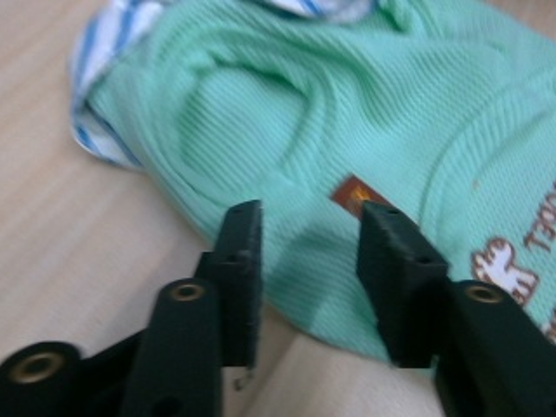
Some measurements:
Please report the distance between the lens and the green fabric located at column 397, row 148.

Approximately 15.0 cm.

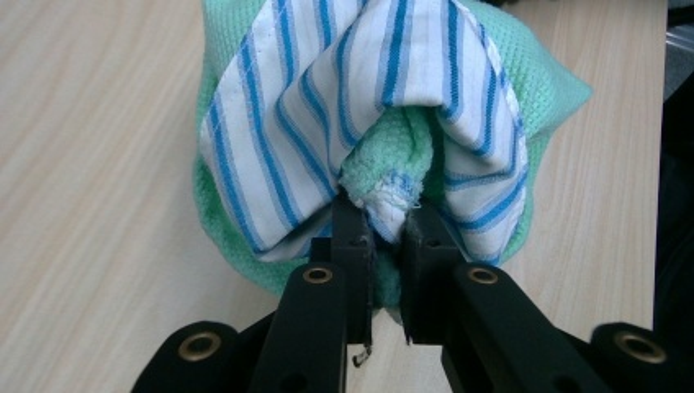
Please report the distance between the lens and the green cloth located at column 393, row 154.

Approximately 9.0 cm.

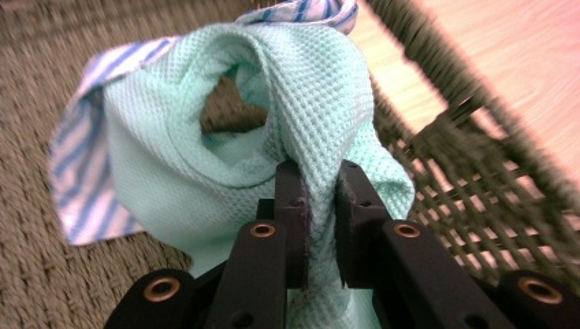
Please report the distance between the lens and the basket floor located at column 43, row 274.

Approximately 16.2 cm.

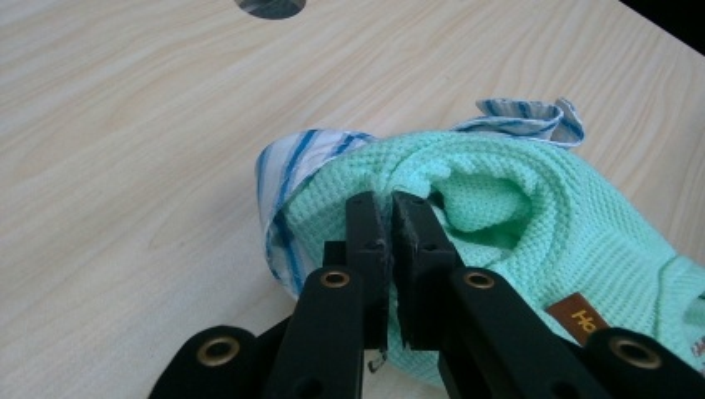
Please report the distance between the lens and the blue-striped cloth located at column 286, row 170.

Approximately 12.7 cm.

